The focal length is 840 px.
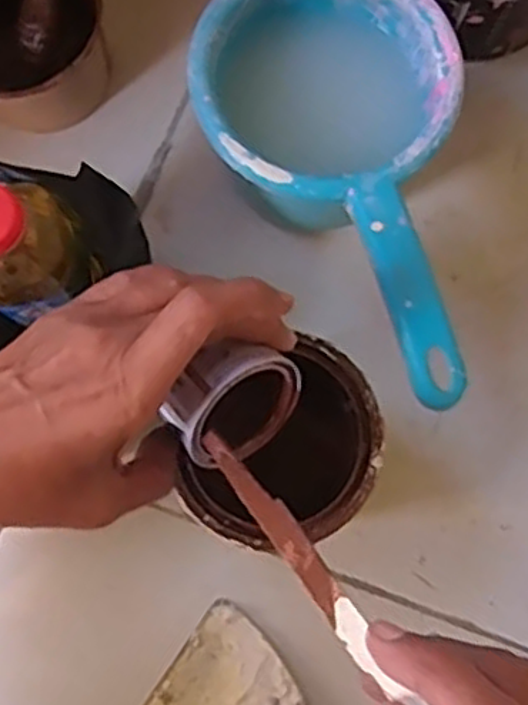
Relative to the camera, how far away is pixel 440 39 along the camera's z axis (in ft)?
1.441

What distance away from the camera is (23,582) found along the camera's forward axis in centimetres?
51.5

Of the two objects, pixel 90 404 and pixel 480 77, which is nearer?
pixel 90 404

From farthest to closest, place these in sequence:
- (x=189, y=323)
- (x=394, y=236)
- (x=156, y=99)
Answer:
(x=156, y=99) > (x=394, y=236) > (x=189, y=323)

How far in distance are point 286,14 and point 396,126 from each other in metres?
0.093

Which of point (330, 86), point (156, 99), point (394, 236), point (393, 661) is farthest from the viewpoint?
point (156, 99)

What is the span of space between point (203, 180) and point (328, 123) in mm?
104

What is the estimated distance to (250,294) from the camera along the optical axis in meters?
0.300

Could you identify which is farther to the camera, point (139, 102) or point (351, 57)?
point (139, 102)

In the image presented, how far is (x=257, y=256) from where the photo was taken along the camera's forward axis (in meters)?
0.543

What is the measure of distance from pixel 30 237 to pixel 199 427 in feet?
0.407

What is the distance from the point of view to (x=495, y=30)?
20.78 inches

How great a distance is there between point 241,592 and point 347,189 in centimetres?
24.6

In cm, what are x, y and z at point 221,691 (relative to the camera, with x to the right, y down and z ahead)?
(-2.4, 19.3, 50.1)

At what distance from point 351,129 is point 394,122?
0.025 m

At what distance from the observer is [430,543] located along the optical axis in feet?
1.683

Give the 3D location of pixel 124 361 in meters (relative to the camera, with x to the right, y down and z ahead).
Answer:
(-0.050, 0.003, 0.300)

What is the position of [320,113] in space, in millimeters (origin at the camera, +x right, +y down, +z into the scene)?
(33, -139, 474)

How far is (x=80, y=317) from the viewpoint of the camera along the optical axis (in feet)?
1.052

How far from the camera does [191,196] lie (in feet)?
1.776

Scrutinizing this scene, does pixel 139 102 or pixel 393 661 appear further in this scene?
pixel 139 102

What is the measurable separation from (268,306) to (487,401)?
0.897 ft

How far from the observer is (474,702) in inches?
8.74
